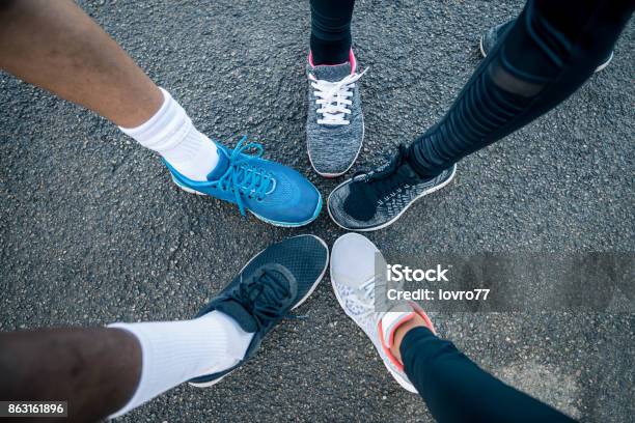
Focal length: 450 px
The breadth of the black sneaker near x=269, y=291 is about 3.8 inches.
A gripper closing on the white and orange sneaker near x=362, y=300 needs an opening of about 4.4 inches.
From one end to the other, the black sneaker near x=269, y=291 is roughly 11.7 inches.
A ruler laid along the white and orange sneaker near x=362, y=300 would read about 10.5 inches.
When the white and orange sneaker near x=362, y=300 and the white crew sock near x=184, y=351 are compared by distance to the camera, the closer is the white crew sock.
